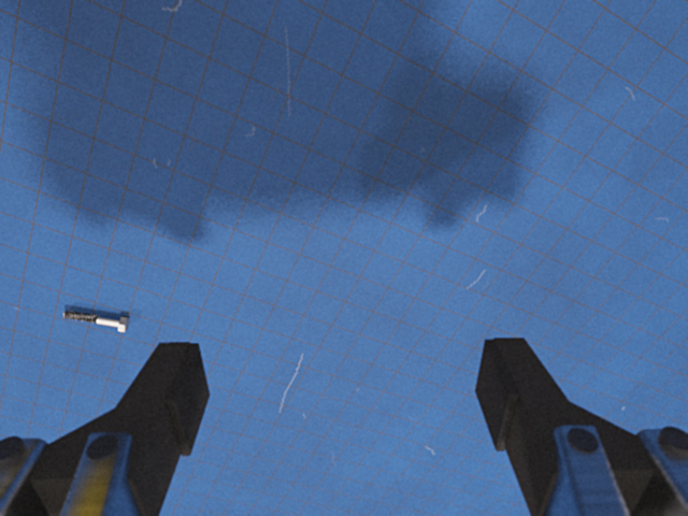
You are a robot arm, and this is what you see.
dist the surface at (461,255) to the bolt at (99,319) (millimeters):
119
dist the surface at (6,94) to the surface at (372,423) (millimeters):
161
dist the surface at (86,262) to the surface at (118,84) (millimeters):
56
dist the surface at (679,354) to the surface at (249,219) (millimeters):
172
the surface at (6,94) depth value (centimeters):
11.3
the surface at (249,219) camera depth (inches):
5.3
